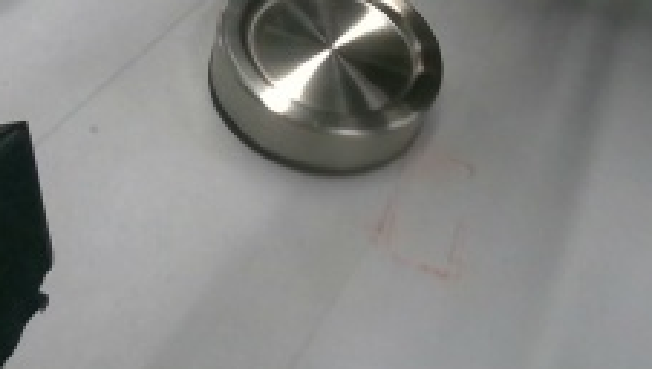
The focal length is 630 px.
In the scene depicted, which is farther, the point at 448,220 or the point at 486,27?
the point at 486,27

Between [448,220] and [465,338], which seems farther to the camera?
[448,220]

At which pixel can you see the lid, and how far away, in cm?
(327, 64), 19.1 cm

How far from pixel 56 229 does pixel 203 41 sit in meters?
0.081

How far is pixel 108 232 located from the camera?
0.537 ft

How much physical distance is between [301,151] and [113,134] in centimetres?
5.4

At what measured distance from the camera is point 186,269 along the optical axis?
16.3cm

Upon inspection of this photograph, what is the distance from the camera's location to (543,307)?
18.4cm

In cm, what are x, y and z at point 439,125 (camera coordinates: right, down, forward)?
(3.8, -2.0, 21.3)

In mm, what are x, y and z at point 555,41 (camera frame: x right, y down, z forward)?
(92, -57, 253)

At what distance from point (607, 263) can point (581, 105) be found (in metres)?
0.067

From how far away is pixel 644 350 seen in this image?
0.185 m

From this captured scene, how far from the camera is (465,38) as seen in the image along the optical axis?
0.789 ft

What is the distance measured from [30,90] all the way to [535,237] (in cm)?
15.9

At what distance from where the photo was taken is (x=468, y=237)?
0.628ft

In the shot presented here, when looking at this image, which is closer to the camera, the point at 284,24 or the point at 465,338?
the point at 465,338

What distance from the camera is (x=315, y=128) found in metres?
0.177

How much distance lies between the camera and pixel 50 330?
14.6 cm
